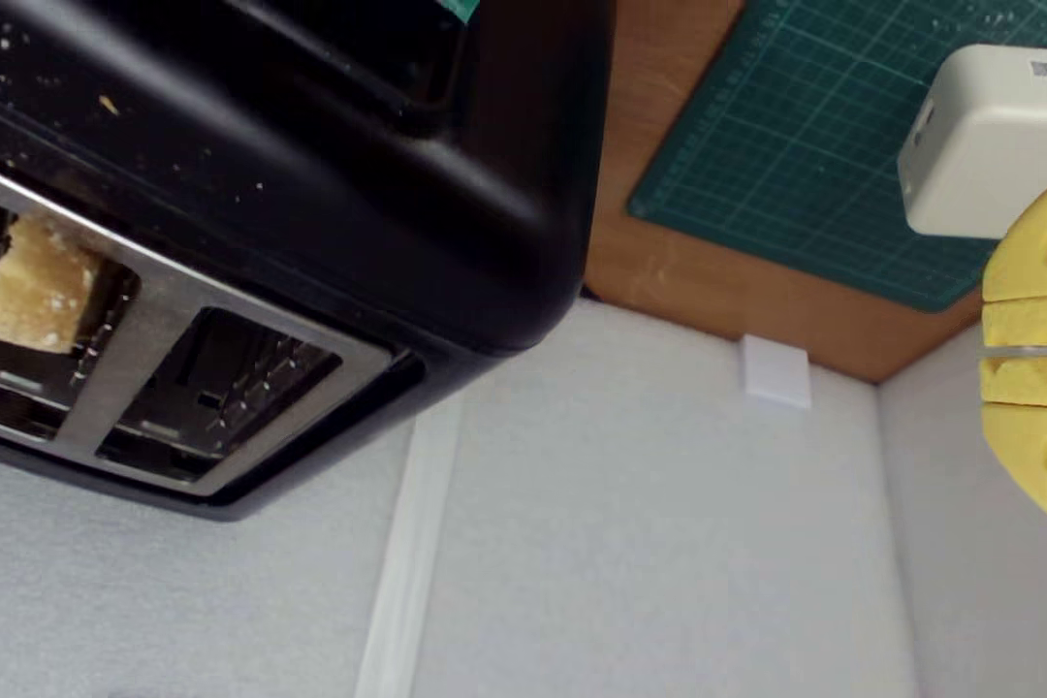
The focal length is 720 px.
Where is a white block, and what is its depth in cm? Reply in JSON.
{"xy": [774, 362], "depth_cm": 76.4}
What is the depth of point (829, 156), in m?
0.560
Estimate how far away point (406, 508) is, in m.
0.572
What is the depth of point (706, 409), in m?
0.721
